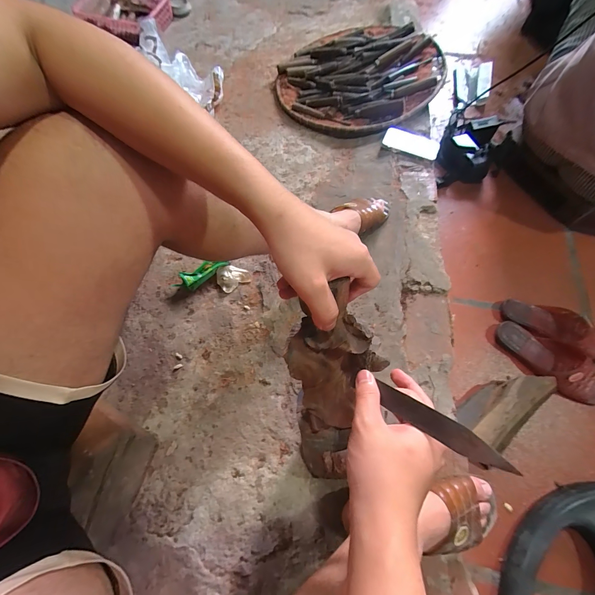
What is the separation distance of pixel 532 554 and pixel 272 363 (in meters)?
0.537

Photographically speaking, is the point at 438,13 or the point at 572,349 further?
the point at 438,13

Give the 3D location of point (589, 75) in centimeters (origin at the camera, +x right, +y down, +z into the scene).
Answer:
(57.5, -43.8, 56.4)

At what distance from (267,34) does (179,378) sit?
1.217 m

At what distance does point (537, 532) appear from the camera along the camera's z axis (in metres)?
0.487

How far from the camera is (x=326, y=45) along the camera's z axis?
93.8 cm

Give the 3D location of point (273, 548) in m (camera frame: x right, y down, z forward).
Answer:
(-0.039, 0.403, 0.459)

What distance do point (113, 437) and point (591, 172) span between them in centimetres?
107.4

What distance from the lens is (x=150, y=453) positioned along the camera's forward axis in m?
0.507

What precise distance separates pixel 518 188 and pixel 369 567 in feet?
3.117

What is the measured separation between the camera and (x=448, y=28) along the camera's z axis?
105.7cm

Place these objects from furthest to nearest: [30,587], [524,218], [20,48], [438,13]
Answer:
[438,13]
[524,218]
[30,587]
[20,48]

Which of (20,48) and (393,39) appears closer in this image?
(20,48)

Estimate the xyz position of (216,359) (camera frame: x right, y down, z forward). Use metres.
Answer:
(-0.168, 0.128, 0.593)

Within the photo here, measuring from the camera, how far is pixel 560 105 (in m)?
0.625

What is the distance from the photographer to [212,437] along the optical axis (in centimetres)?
53.4

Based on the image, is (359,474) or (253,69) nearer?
(359,474)

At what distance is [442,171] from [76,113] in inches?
32.41

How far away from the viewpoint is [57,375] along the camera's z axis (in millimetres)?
313

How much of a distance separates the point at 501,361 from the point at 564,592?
1.246ft

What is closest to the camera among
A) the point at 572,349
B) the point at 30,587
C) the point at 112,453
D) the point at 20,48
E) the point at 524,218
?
the point at 20,48

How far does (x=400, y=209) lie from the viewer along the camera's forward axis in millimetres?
679

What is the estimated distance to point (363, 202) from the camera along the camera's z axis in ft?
2.131
